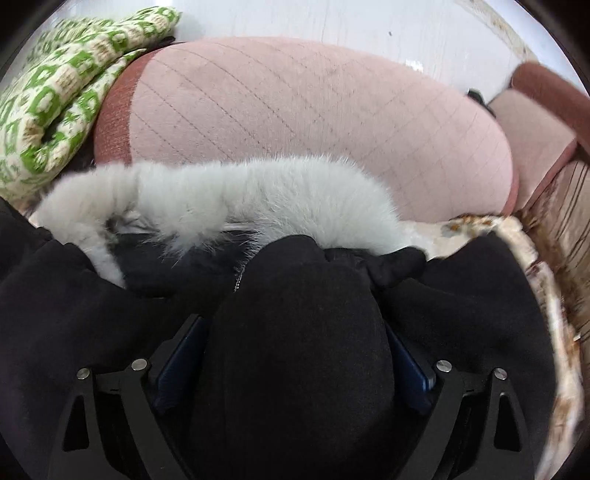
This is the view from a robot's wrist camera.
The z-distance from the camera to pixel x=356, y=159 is 22.7 cm.
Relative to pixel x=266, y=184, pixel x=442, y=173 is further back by 12.2 cm.
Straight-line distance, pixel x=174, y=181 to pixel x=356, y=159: 18.7 cm.
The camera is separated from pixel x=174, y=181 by 12.9 cm.
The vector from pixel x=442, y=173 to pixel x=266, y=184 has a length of 26.7 cm.
